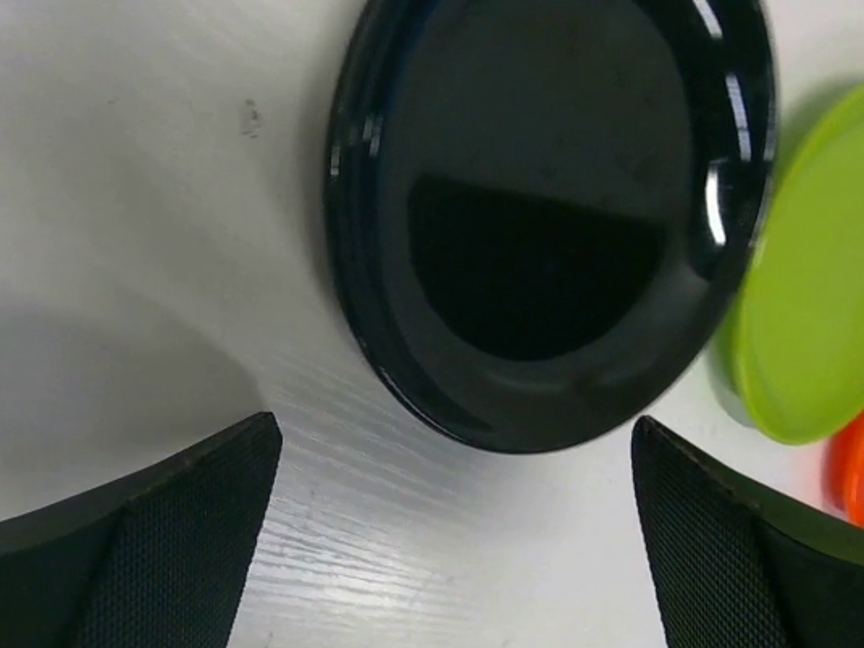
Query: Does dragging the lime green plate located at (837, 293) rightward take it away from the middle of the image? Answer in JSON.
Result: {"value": "yes"}
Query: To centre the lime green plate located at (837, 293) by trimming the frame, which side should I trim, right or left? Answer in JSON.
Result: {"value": "left"}
